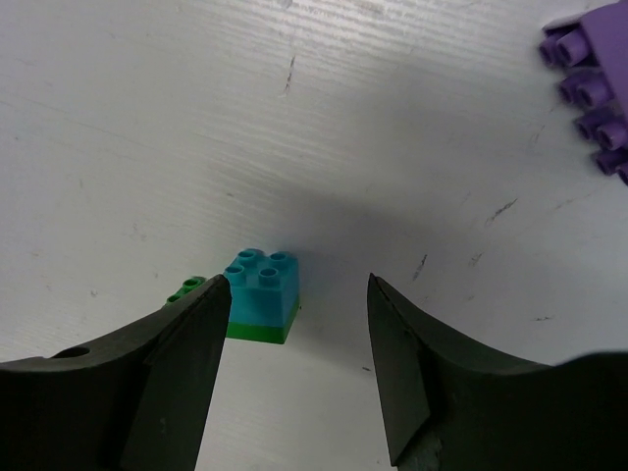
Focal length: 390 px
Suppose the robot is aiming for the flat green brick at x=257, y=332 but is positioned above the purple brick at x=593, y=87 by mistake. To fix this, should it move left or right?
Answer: left
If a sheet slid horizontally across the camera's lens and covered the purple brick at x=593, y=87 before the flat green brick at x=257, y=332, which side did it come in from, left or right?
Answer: right
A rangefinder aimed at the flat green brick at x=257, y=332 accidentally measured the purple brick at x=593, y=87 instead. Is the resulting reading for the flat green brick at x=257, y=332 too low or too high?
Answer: too low
